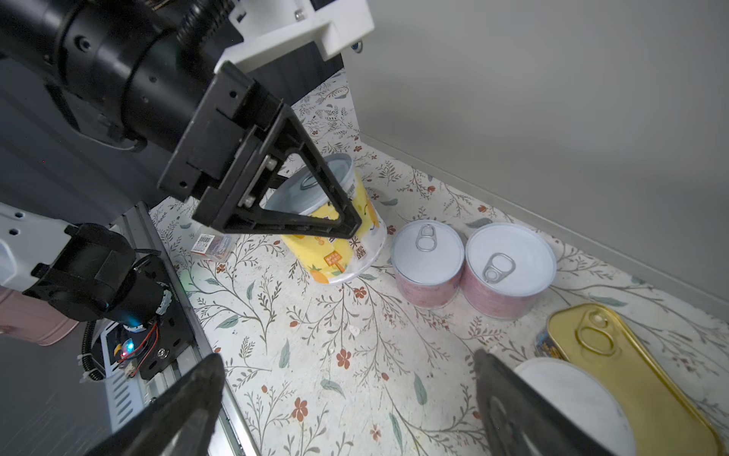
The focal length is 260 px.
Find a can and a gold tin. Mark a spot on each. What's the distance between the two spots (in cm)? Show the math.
Can: at (510, 269), depth ≈ 23.7 cm
Gold tin: at (586, 336), depth ≈ 20.5 cm
Offset across the image ≈ 6.1 cm
Depth offset = 23.7 - 20.5 = 3.2 cm
Distance = √(offset across the image² + depth offset²) = √(6.1² + 3.2²) = 6.9 cm
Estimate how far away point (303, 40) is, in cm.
14.1
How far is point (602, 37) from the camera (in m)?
0.176
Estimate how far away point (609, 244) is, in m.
0.261
